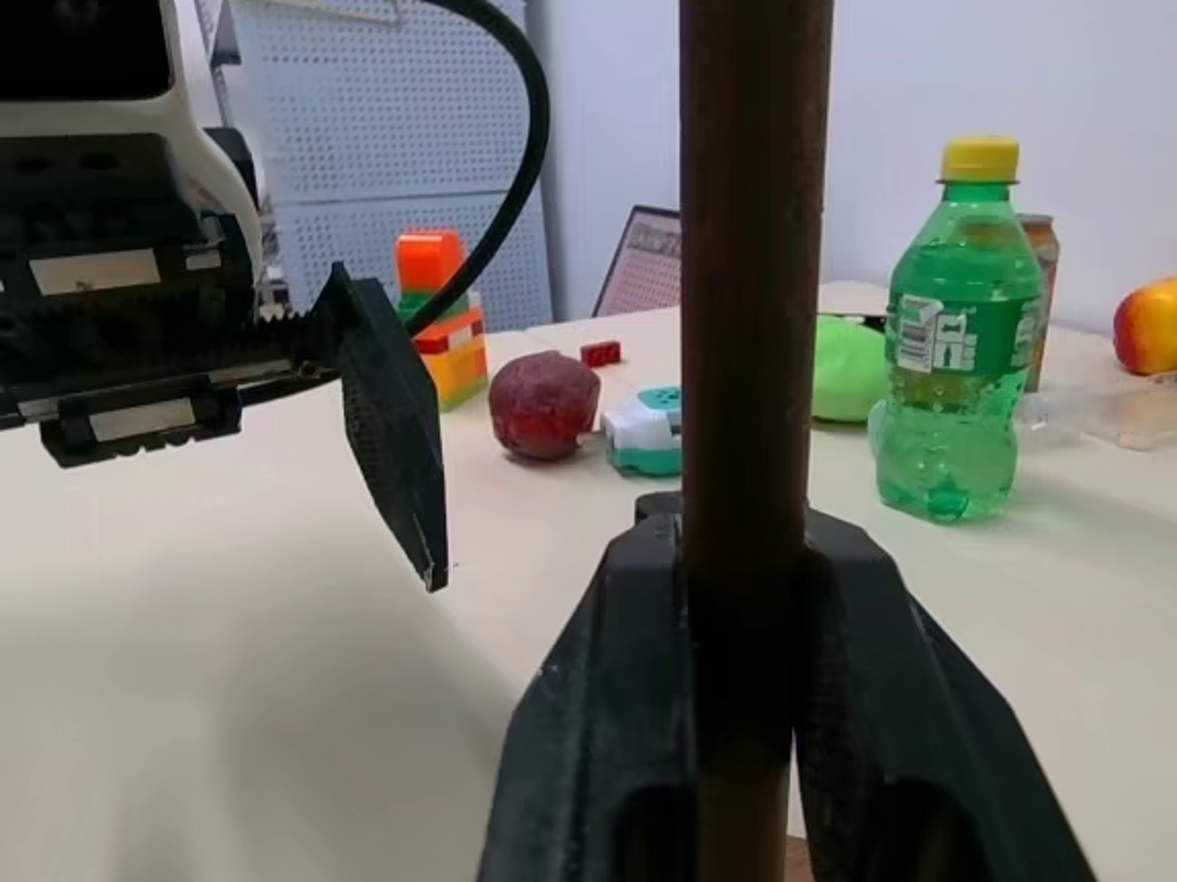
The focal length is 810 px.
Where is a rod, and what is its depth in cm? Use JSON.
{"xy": [758, 29], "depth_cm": 6.5}
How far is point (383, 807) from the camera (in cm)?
21.5
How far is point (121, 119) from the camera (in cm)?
14.3
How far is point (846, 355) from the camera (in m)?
0.488
